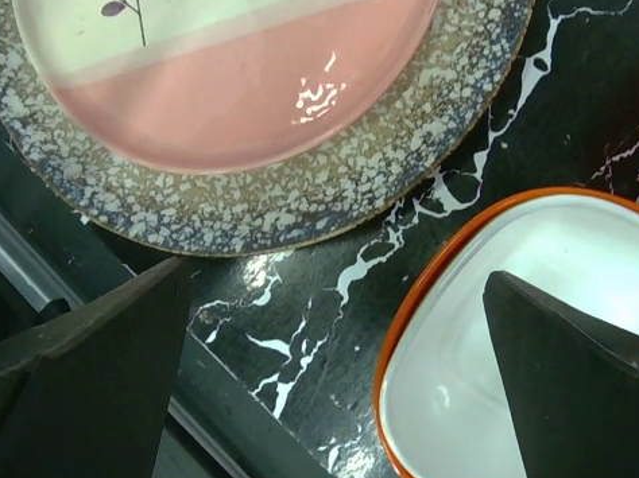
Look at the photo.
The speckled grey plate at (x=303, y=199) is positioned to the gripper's left.
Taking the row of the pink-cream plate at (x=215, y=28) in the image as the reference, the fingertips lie below it.
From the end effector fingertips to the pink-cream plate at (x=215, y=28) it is 156 mm.
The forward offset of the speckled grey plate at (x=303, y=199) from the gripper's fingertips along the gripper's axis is 72 mm.
